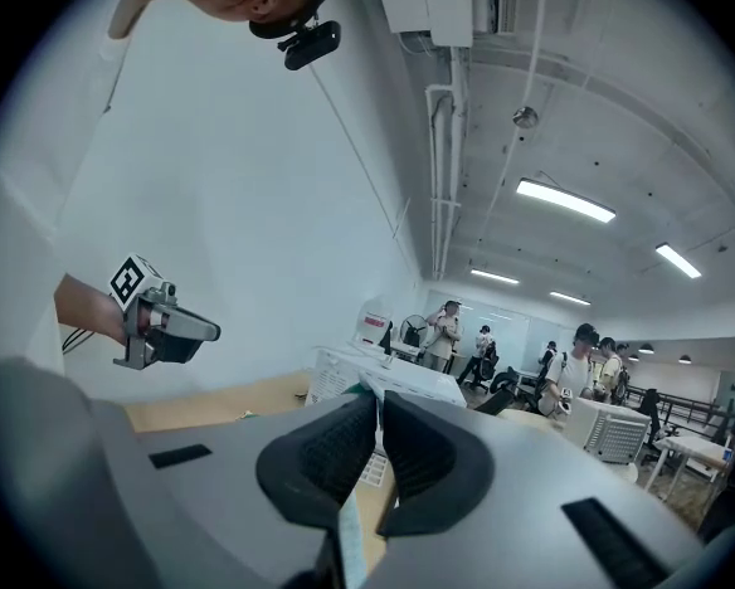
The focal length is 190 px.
[request] How far away from the viewer does the spot at pixel <254, 320> sit?
[reply] 81 centimetres.
[request] Say how far the spot at pixel <373, 339> is from the spot at pixel <466, 238>.
[reply] 402 centimetres.
[request] depth of the spot at pixel <410, 234>
[reply] 299 centimetres.
